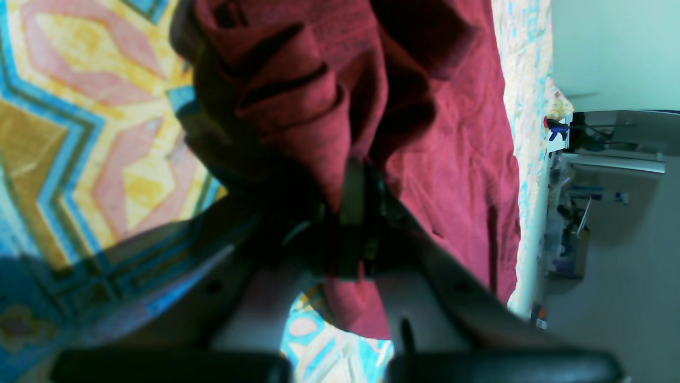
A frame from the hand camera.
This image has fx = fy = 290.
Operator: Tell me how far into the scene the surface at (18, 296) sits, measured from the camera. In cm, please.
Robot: 6.1
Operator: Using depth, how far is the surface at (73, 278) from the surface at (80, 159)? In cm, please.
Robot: 2.9
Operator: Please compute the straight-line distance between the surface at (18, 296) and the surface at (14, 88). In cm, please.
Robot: 4.4
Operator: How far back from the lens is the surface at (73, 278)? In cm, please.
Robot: 6.8
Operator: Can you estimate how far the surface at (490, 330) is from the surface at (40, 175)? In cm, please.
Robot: 9.9
